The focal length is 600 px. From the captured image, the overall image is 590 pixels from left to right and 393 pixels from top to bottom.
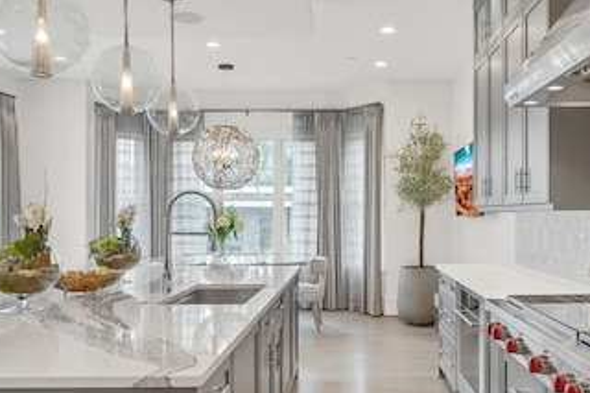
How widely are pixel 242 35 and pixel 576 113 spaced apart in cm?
310

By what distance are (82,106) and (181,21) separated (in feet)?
11.4

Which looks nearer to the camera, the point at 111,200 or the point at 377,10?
the point at 377,10

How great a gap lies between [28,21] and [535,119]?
7.76 feet

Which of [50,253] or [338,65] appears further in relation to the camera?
[338,65]

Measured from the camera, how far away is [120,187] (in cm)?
841

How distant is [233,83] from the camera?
8019mm

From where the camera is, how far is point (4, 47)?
2.40 meters

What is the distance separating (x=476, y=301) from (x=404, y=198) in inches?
145

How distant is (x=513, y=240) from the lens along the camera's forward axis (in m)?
4.70

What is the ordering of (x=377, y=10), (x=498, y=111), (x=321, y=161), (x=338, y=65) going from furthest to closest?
1. (x=321, y=161)
2. (x=338, y=65)
3. (x=377, y=10)
4. (x=498, y=111)

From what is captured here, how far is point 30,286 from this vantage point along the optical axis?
7.58 feet

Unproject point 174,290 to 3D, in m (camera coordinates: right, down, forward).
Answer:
(-0.61, 0.49, 3.17)

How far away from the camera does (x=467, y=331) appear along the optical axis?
3.54 metres

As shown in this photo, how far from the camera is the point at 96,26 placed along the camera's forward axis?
495 centimetres

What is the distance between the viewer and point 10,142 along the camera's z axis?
24.7 ft

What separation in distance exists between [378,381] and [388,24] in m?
3.02

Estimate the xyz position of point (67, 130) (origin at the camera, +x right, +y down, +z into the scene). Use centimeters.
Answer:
(-279, -81, 782)

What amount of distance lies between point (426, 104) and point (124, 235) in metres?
5.01

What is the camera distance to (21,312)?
2469mm

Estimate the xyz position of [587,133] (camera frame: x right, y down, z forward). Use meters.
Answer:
(1.48, -0.32, 2.92)

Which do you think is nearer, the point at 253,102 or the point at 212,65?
the point at 212,65

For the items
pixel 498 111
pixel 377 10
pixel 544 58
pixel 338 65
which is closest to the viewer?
pixel 544 58
